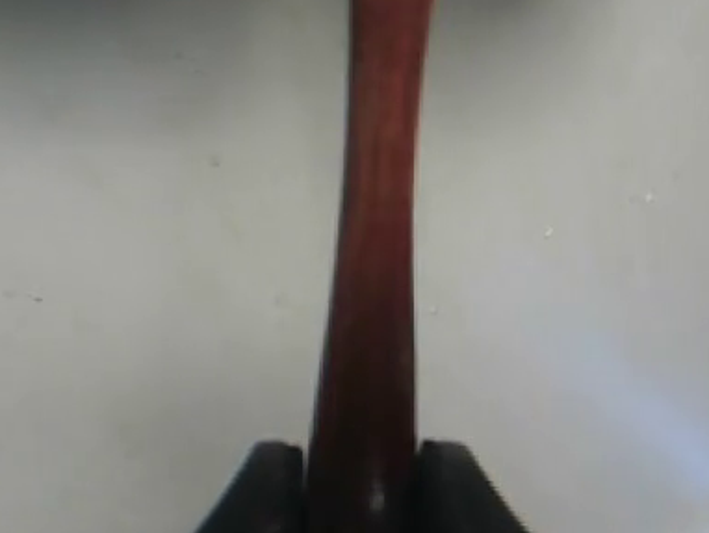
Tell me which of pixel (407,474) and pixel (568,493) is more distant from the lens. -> Pixel (568,493)
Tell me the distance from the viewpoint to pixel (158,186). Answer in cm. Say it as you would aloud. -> Twenty-three centimetres
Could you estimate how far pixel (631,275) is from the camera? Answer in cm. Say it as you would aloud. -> Thirty-eight centimetres
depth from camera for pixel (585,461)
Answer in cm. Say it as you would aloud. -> Forty-five centimetres
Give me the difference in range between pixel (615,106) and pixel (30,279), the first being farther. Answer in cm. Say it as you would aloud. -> Eight centimetres
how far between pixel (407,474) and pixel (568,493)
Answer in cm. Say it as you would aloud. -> Thirty-seven centimetres
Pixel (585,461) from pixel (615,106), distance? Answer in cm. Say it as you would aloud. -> Twenty centimetres
